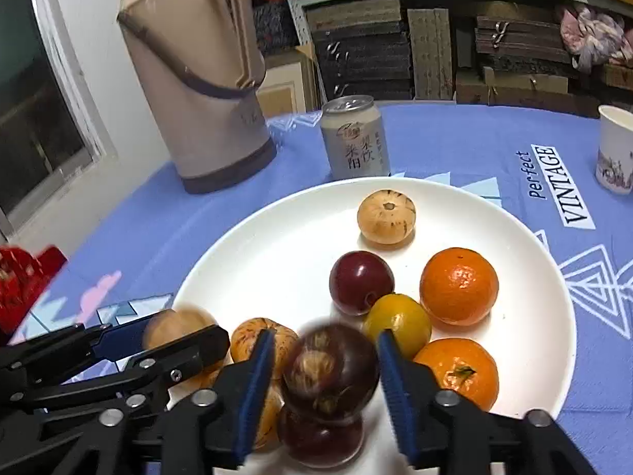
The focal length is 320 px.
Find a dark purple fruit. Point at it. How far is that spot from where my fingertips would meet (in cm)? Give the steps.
Where the fingertips would meet: at (327, 347), depth ≈ 12.9 cm
Dark purple fruit: at (330, 373), depth ≈ 10.3 cm
Forward = object depth − fingertip depth = 10.3 − 12.9 = -2.6 cm
Right of the fingertips ≈ 0.1 cm
Down from the fingertips ≈ 0.2 cm
Distance = √(forward² + right² + down²) = √((-2.6)² + 0.1² + 0.2²) = 2.6 cm
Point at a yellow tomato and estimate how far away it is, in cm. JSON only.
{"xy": [396, 312], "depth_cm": 15.5}
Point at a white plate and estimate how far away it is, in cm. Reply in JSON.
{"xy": [271, 266], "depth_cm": 25.2}
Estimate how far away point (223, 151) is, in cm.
38.6
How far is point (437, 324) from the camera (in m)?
0.18
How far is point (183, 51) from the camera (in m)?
0.29
